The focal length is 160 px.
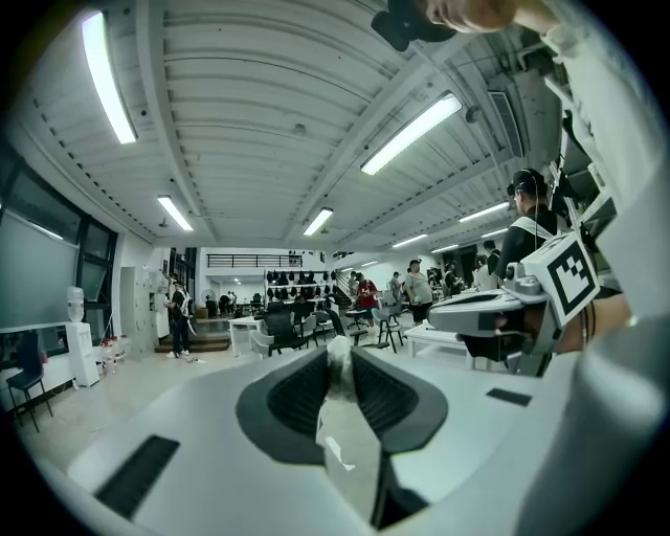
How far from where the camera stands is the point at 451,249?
14.086 ft

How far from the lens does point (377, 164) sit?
1.50m

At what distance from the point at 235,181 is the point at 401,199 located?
295.2 centimetres

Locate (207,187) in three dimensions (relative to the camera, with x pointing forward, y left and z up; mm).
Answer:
(1857, 1928, 1241)

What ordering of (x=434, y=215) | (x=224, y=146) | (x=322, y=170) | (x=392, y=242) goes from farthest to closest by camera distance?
(x=392, y=242), (x=434, y=215), (x=322, y=170), (x=224, y=146)

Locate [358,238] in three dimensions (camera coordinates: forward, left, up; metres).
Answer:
(4.151, -0.649, 0.835)

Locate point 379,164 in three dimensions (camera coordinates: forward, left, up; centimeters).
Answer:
(150.1, -49.2, 114.2)

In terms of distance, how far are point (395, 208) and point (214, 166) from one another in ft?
10.96

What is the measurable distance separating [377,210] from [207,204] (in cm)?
338.1

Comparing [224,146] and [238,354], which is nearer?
[224,146]

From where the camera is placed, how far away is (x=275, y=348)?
1604 mm

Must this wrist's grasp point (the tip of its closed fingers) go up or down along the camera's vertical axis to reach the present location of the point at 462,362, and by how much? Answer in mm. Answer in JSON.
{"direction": "down", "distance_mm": 603}

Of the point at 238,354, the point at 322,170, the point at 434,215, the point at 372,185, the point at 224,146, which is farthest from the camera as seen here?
the point at 434,215

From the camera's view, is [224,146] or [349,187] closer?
[224,146]

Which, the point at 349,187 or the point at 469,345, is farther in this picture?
the point at 349,187

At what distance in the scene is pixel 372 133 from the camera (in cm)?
140.7

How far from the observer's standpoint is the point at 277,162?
1.73 meters

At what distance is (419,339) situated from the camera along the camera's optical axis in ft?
3.58

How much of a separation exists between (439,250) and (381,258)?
5.990ft

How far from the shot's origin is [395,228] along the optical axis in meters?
4.29

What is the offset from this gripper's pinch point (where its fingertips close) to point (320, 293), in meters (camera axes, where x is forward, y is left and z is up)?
(4.126, 0.377, -0.617)

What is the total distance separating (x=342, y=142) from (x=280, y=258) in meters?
3.90

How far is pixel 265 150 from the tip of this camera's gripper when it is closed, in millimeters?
2156

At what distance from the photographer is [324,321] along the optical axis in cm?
389.4

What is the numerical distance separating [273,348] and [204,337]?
301.7 centimetres

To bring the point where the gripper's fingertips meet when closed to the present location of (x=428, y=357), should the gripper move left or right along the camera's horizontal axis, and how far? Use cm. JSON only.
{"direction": "right", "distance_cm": 74.9}

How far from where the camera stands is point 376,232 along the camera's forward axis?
4123 millimetres
